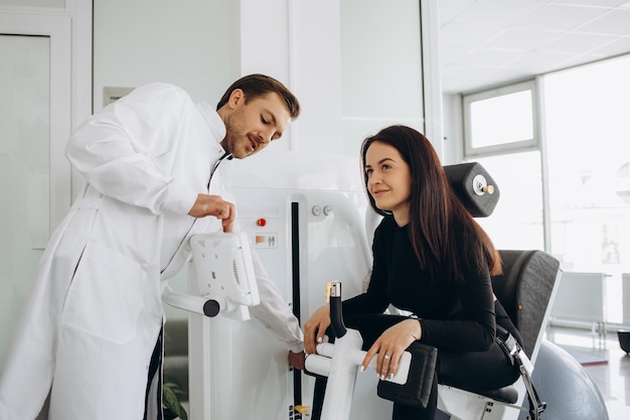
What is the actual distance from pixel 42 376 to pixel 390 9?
73.2 inches

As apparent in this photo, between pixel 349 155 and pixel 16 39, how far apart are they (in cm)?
216

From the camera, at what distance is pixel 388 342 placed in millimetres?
1410

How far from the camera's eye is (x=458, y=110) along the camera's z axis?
743cm

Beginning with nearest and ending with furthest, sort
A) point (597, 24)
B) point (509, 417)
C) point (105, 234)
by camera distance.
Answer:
1. point (105, 234)
2. point (509, 417)
3. point (597, 24)

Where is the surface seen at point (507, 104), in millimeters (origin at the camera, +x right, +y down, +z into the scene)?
(2338, -1282, 7004)

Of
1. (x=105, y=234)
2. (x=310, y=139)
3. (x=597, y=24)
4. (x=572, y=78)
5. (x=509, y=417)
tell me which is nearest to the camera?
(x=105, y=234)

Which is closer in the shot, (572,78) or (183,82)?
(183,82)

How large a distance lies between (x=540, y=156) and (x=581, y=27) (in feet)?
5.45

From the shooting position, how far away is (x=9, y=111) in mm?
3182

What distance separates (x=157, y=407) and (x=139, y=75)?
2.17 meters

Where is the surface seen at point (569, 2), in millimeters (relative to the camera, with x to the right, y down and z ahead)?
(2152, -1756, 4891)

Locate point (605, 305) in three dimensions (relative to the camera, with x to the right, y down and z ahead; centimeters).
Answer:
(277, 91, 550)

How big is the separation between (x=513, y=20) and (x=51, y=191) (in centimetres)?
417

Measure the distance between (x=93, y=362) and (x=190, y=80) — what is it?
2313 millimetres

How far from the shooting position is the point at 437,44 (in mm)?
2418

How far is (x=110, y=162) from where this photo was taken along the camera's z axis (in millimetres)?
1438

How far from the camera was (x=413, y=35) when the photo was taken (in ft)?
7.98

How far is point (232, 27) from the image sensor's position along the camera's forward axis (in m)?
2.21

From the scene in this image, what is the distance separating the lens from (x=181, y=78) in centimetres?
343

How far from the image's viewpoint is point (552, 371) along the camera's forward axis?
226cm

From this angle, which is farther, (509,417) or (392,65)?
(392,65)

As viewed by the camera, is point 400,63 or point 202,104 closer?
point 202,104
